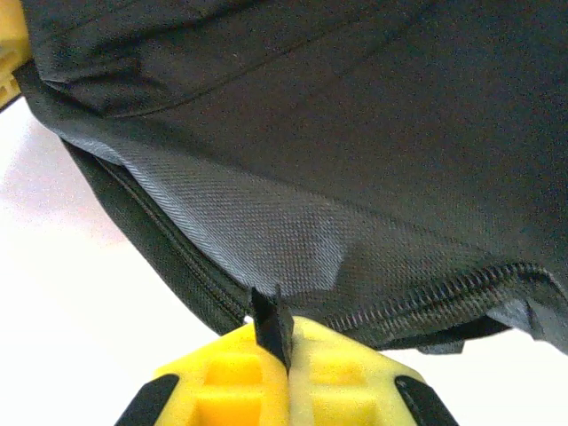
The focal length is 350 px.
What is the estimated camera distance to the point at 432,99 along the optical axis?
0.194m

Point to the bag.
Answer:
(337, 115)

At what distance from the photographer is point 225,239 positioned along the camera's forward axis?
145mm

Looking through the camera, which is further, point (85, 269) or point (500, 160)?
point (85, 269)

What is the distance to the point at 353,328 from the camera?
124 mm

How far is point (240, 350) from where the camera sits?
74 mm

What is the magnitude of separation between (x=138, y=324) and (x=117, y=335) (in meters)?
0.019

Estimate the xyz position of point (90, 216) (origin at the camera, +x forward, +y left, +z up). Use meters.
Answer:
(0.281, 0.156, -0.003)

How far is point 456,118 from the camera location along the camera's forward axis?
7.49 inches

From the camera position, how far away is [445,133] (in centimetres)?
18.7

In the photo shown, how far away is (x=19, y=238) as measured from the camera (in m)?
0.289

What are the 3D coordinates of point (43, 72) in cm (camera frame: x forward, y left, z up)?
(16.8, 11.6, 6.9)

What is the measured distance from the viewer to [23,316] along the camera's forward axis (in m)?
0.284

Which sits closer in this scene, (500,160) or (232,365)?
(232,365)

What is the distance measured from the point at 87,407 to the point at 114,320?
2.83 inches

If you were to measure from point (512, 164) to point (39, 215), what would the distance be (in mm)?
341

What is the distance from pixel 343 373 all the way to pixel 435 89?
178mm

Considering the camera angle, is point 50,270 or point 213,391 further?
point 50,270
